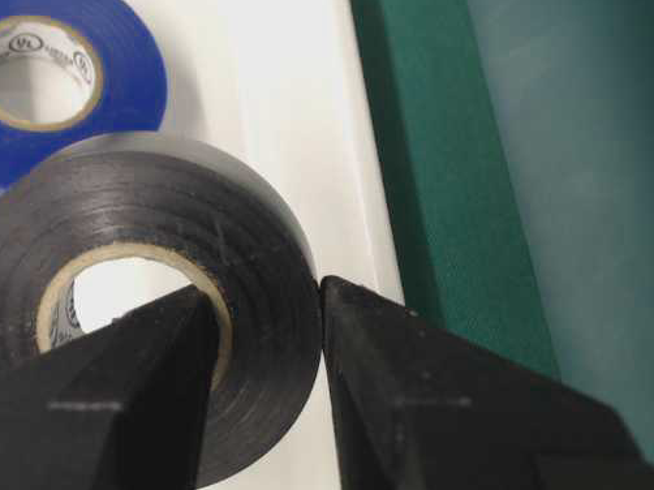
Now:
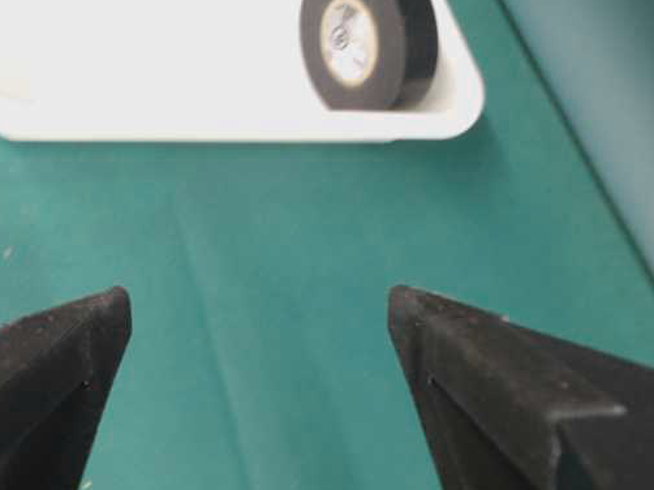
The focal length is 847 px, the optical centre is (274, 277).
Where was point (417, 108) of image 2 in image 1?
out of view
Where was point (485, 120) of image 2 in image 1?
out of view
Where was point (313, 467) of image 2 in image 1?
out of view
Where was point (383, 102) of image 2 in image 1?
out of view
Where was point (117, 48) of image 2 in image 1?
out of view
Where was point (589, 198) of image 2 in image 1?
out of view
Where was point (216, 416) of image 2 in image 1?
out of view
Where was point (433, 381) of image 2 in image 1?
on the gripper
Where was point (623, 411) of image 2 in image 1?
on the gripper
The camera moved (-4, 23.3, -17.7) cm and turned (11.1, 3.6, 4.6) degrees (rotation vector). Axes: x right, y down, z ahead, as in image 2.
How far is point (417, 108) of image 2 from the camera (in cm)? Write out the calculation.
In image 1: out of view, so can't triangulate
Depth ≈ 35.9 cm
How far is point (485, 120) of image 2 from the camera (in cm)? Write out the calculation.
In image 1: out of view, so can't triangulate
Depth ≈ 41.6 cm
